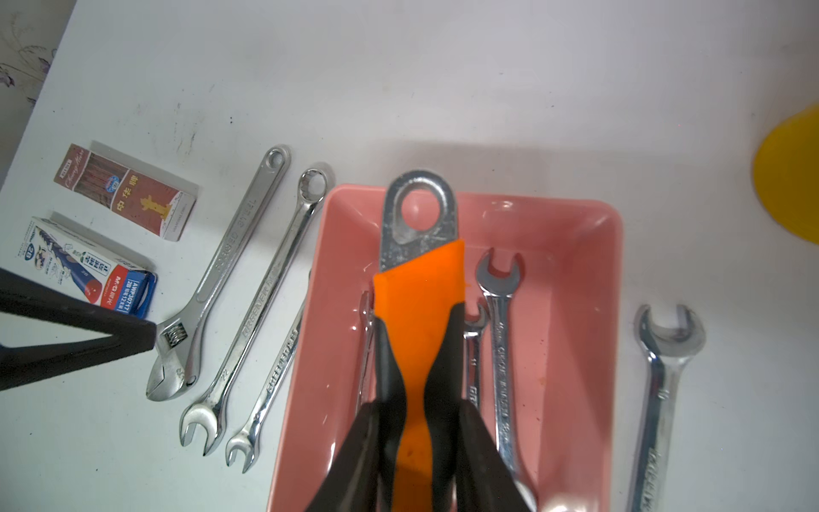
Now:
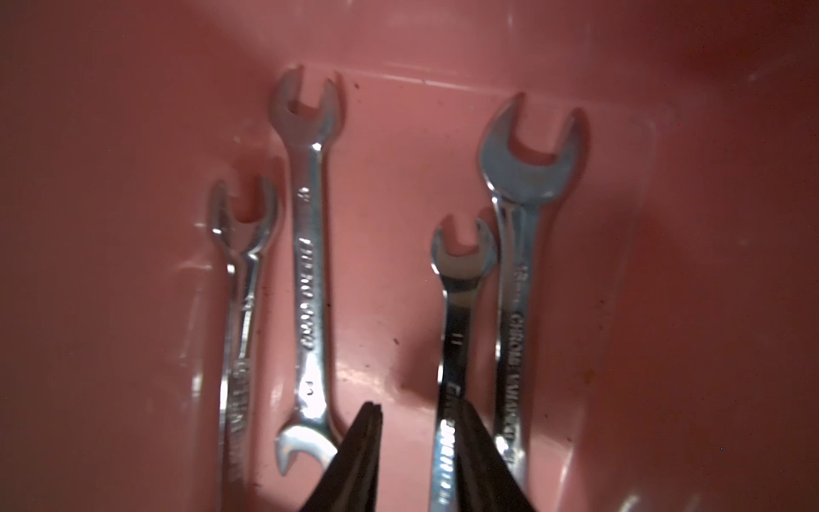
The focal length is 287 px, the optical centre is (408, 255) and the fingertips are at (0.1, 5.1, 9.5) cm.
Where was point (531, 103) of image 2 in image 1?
[497, 251]
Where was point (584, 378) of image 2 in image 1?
[539, 382]
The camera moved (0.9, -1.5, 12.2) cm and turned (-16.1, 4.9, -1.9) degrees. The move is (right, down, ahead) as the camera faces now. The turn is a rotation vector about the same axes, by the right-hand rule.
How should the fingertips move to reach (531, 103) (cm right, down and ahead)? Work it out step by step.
Same point in image 1: (497, 251)
Lens distortion: small, but non-square pixels can throw off triangulation
Depth by eye ≈ 9.7 cm
Right of the camera ≈ 4.1 cm
Down from the camera ≈ -4.8 cm
Offset = (right, down, depth) - fingertips = (4.1, -4.8, 9.7) - (0.1, 5.1, 9.5) = (4.0, -9.9, 0.2) cm
Between the fingers? no
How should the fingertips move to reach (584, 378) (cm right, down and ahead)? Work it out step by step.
Same point in image 1: (539, 382)
Lens distortion: small
Corrected for the turn = (539, 382) rotated by (16.1, -4.9, 1.9) degrees = (499, 295)
Disparity in x = 499 - 584 = -85 px
Pixels from centre = 499 - 408 = 91 px
Depth = (focal length × move right - pixels from centre × move ahead) / disparity = (287 × 0.9 - 91 × 12.2) / (-85) = (258.3 - 1110.2) / (-85) = -851.9 / (-85) = 10.0 cm
Right of the camera ≈ 6.1 cm
Down from the camera ≈ 4.0 cm
Offset = (right, down, depth) - fingertips = (6.1, 4.0, 10.0) - (0.1, 5.1, 9.5) = (6.0, -1.1, 0.5) cm
Between the fingers? no
